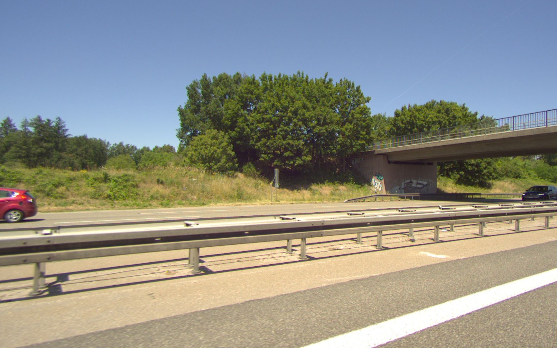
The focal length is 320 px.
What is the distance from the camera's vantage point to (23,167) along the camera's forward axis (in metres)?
23.5

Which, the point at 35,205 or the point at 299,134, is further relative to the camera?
the point at 299,134

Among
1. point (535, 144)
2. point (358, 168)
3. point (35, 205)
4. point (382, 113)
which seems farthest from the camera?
point (382, 113)

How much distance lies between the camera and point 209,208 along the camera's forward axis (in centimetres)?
1886

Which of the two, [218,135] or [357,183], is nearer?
[218,135]

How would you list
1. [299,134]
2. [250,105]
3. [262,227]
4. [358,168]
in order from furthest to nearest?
[358,168] > [250,105] > [299,134] > [262,227]

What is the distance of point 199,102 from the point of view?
43979mm

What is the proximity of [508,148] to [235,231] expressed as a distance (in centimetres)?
3486

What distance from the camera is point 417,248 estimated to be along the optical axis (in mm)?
6446

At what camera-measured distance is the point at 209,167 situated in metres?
37.4

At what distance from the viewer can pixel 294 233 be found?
5.46 m

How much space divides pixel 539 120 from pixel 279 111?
25.3 metres

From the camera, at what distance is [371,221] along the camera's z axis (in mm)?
6368

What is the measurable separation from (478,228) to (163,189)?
894 inches

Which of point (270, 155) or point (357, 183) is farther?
point (357, 183)

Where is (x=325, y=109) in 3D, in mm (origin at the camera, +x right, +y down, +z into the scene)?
(5978, -7893, 40066)

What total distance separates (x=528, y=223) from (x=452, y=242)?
229 inches

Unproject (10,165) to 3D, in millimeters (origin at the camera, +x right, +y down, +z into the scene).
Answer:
(-18880, -554, 22942)

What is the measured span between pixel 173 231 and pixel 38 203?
12.5m

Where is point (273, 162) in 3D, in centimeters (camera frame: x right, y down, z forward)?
(-50, -129, 3730)

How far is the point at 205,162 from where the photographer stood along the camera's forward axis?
36.7 meters

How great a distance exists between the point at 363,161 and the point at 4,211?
4099 cm

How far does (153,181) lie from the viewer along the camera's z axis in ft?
87.9
